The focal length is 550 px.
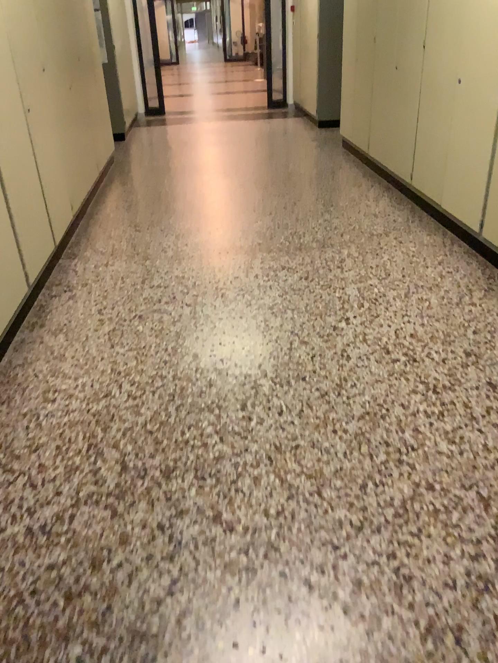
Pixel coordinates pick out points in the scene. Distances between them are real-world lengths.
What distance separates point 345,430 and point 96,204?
349cm

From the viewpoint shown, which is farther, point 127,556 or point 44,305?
point 44,305

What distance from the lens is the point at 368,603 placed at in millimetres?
1447

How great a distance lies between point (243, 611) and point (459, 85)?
10.6 feet

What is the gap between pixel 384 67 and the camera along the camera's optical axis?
15.3 ft

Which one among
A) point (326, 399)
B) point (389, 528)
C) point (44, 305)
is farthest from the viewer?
point (44, 305)

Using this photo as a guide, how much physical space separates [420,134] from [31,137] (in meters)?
2.67

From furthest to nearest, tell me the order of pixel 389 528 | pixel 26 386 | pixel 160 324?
pixel 160 324 > pixel 26 386 > pixel 389 528

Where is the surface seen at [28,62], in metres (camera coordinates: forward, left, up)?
(3.22, 1.28, 1.53)

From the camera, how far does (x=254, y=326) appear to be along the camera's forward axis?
2.78 metres

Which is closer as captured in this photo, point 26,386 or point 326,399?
point 326,399

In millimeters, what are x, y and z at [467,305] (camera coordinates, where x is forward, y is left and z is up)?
(2887, -1145, 98)

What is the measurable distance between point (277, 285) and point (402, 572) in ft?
6.34

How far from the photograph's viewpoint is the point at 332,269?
11.1ft

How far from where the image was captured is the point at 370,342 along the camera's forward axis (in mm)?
2609

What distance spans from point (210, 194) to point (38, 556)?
375 cm

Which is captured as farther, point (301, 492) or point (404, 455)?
point (404, 455)

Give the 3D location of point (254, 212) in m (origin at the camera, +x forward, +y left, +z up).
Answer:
(4.42, -0.05, 0.90)

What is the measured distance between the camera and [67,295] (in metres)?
3.20

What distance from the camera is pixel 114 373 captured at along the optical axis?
246 cm

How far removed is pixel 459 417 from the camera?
2098 millimetres

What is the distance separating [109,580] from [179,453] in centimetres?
53

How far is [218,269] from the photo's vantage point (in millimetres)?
3449
